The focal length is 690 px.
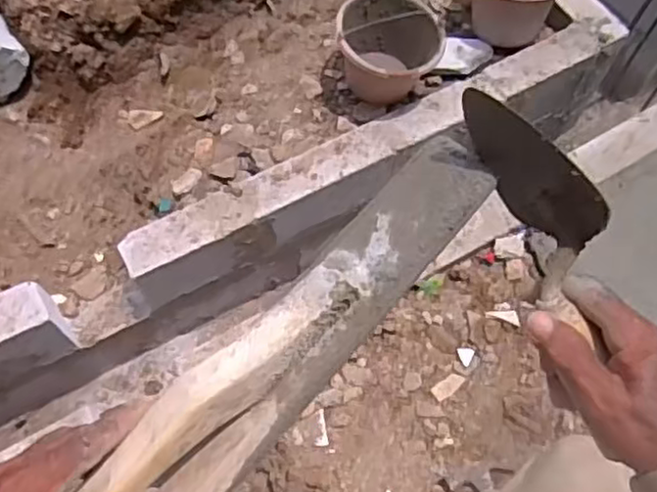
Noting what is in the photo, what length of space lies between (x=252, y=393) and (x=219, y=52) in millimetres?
1717

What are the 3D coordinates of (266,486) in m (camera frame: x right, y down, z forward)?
(-0.123, 0.485, 1.391)

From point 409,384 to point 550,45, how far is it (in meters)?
0.947

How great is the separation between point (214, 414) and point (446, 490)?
2.970 feet

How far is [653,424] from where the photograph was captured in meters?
0.381

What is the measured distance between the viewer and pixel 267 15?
2033 millimetres

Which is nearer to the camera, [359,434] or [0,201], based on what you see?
[359,434]

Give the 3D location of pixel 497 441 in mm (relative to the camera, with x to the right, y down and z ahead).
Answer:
(314, 362, 1261)

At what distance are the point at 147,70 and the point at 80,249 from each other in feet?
1.822

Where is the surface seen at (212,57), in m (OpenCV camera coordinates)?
(-0.332, -0.545, 1.986)

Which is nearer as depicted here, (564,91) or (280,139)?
(280,139)

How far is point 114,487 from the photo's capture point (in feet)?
1.354

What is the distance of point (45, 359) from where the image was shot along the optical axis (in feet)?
4.952

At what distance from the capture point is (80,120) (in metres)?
1.900

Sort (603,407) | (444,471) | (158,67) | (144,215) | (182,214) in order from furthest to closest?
(158,67) > (144,215) > (182,214) > (444,471) > (603,407)

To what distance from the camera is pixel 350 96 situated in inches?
65.05

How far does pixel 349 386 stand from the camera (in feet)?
4.324

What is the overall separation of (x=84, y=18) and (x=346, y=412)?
126.0cm

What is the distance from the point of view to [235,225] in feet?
4.810

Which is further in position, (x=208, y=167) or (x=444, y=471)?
(x=208, y=167)

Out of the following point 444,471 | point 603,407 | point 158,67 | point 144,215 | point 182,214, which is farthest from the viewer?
point 158,67

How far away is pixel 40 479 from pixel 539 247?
1.228 meters

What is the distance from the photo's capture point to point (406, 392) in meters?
1.320
